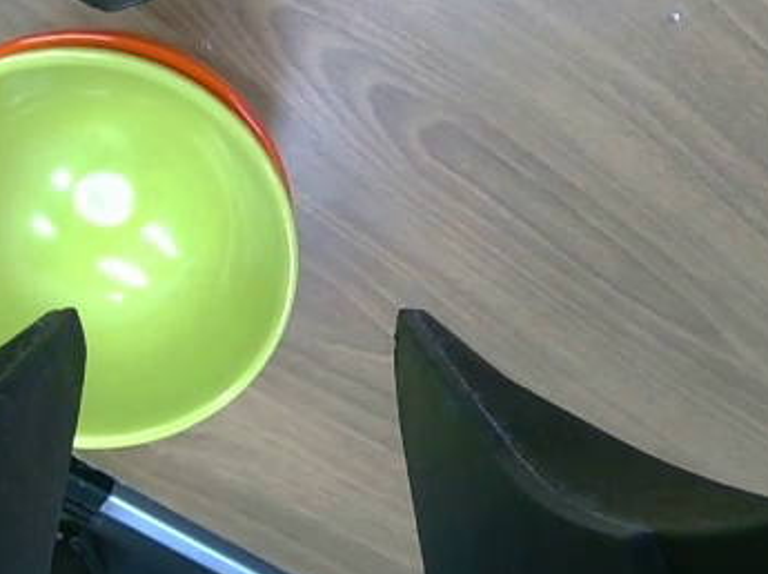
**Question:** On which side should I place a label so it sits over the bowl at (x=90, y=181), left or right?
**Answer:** left

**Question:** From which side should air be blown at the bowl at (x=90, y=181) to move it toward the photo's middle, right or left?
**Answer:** left

